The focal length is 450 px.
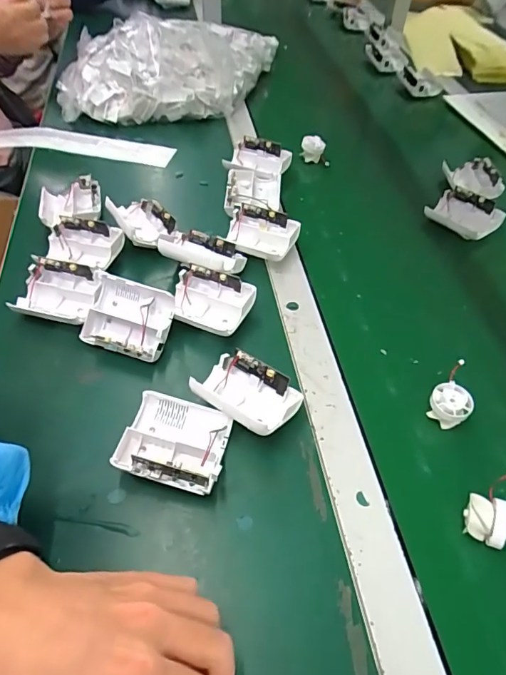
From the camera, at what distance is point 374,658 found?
0.295m

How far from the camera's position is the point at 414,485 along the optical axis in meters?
0.376

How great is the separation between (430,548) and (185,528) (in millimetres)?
189

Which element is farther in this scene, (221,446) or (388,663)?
(221,446)

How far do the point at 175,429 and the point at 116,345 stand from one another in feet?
0.348

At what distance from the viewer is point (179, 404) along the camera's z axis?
0.384 m

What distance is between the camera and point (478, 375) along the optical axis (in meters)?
0.443

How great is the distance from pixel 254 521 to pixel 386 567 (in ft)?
0.334

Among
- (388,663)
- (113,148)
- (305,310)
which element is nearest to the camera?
(388,663)

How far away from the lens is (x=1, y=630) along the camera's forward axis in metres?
0.215

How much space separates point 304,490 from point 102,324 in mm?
248

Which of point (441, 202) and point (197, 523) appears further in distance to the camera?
point (441, 202)

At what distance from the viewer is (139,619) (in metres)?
0.221

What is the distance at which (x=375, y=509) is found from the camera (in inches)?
14.04

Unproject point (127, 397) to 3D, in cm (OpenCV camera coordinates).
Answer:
(-11.6, 5.6, 42.2)

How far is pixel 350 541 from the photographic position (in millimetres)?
338

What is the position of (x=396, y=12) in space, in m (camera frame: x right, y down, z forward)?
(0.312, -0.706, 0.978)

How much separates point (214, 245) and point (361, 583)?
36.7 cm

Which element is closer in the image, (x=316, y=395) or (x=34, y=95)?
(x=316, y=395)

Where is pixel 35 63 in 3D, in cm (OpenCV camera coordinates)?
(-59.4, -75.1, 125.2)

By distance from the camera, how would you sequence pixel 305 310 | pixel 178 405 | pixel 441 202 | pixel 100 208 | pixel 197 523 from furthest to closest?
pixel 441 202 > pixel 100 208 > pixel 305 310 > pixel 178 405 > pixel 197 523

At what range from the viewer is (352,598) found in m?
0.316

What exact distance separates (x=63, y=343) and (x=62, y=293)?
0.186 feet
